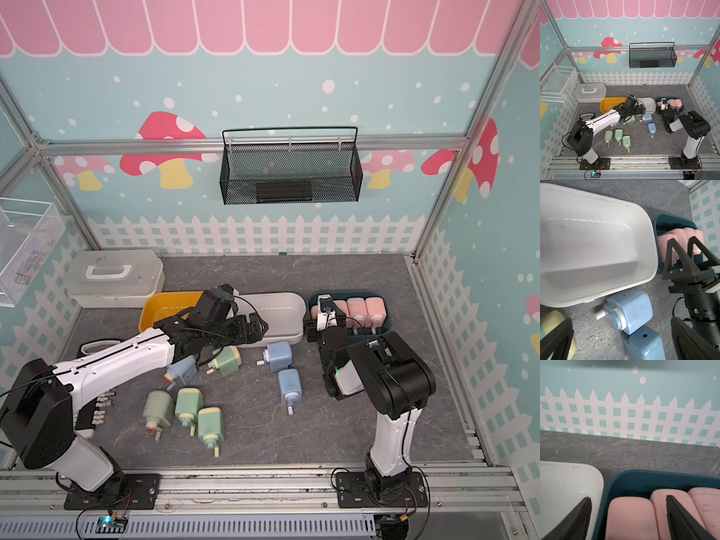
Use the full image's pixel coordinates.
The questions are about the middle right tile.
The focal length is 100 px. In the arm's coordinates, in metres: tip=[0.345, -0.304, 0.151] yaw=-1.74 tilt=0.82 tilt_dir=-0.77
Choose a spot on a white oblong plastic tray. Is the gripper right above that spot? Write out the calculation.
White oblong plastic tray: at (584, 242)
Going straight down, the gripper lands at: (586, 303)
Offset right in the image ~ -0.014 m
Offset up in the image ~ 0.122 m
Image right, in the arm's axes = (cos(yaw), sin(yaw)) = (cos(-1.74), sin(-1.74)) = (-0.168, -0.986)
Image up, in the arm's axes = (-sin(yaw), cos(yaw)) = (0.986, -0.168)
Move = offset right * image right + offset up * image up = -0.014 * (-0.168, -0.986) + 0.122 * (0.986, -0.168) = (0.123, -0.007) m
Goal = tip + move = (0.345, -0.304) + (0.123, -0.007) = (0.468, -0.311) m
Length of the move = sqrt(0.123**2 + (-0.007)**2) = 0.123 m
Lined up (within 0.02 m)? 0.123 >= 0.02, so no
